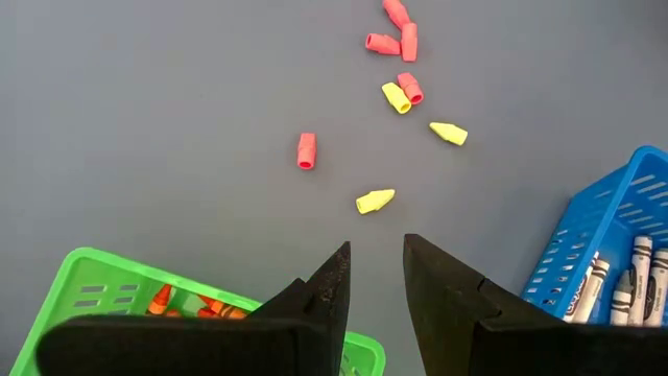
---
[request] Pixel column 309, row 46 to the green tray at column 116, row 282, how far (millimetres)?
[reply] 193 mm
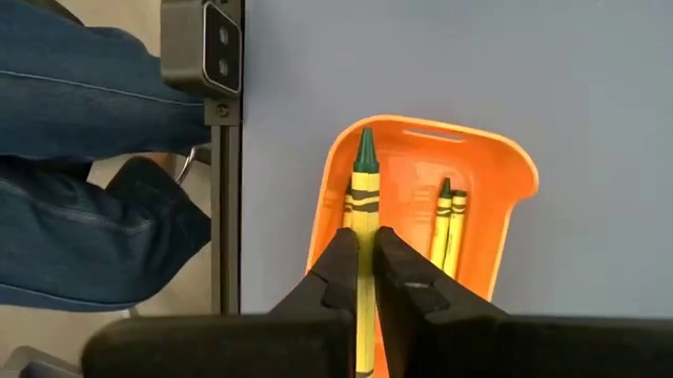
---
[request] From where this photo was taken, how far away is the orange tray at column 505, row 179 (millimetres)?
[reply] 185 mm
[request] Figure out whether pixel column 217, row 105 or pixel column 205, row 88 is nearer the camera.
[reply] pixel column 205, row 88
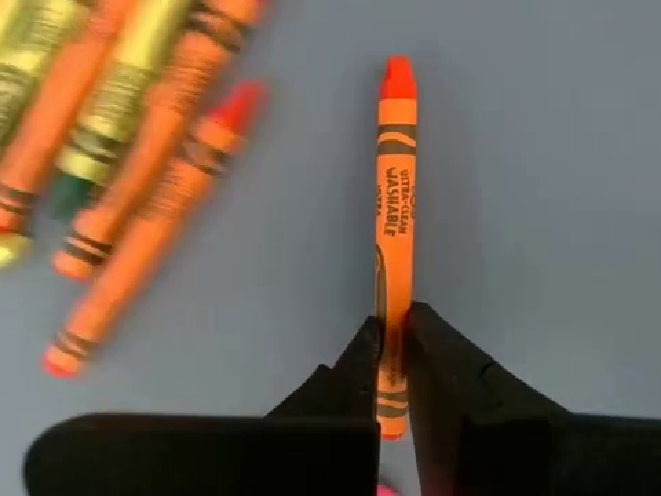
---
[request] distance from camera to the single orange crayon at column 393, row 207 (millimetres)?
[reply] 98 mm
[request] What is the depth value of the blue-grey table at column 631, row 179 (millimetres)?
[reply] 105 mm
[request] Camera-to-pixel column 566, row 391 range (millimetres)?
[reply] 117 mm
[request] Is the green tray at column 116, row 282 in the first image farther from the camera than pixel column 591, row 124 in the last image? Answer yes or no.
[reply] yes
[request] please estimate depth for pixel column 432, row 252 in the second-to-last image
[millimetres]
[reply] 218 mm
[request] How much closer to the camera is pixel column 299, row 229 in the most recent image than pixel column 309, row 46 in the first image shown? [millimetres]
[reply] 129 mm
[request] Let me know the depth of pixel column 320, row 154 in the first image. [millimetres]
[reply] 229 mm
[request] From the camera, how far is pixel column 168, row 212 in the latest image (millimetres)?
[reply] 109 mm
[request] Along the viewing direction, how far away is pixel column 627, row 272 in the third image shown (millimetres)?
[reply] 110 mm
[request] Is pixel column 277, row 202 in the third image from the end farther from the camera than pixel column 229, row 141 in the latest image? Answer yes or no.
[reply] yes
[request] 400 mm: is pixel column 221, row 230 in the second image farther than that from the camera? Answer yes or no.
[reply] no
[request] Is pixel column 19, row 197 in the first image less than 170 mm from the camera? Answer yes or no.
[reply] no
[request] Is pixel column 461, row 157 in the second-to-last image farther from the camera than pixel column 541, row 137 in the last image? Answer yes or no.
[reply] yes
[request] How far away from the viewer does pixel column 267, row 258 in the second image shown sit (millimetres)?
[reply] 240 mm
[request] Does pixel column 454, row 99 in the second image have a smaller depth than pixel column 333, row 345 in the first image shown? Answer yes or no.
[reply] no
